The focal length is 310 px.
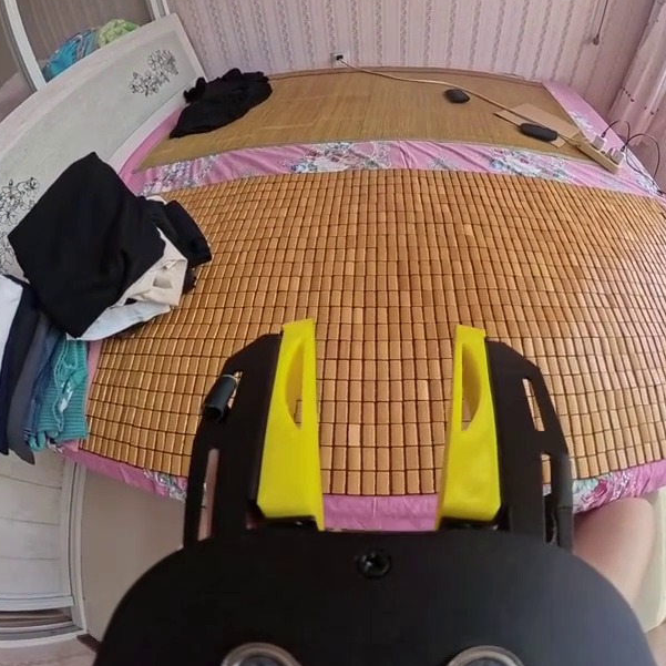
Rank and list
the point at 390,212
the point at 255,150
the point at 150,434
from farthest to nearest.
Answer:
1. the point at 255,150
2. the point at 390,212
3. the point at 150,434

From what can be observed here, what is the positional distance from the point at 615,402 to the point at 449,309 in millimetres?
454

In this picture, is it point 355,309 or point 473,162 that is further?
point 473,162

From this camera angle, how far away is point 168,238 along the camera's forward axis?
0.72 meters

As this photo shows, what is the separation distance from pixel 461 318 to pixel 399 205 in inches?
16.24

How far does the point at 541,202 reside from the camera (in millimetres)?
806

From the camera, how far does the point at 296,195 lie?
946 millimetres

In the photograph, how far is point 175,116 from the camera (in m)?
1.45

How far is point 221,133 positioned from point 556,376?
1642 millimetres

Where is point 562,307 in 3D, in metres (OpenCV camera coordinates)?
(0.560, -0.059, 0.632)

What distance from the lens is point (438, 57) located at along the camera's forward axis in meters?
1.39

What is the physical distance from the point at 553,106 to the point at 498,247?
1.28 m

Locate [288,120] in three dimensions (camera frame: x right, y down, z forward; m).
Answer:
(-0.236, -0.959, 1.234)

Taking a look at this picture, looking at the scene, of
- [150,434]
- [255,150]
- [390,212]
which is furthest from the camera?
[255,150]

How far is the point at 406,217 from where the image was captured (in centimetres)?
83.6

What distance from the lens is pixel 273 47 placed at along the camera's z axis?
1.46 meters

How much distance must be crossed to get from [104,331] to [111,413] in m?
0.21

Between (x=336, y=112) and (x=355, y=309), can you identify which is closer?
(x=355, y=309)

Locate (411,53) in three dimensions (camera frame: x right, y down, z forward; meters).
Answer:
(0.410, -1.717, 1.409)

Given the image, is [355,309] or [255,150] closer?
[355,309]

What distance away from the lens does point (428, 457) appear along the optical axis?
1.789ft

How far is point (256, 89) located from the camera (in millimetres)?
1403

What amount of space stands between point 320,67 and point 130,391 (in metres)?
2.06
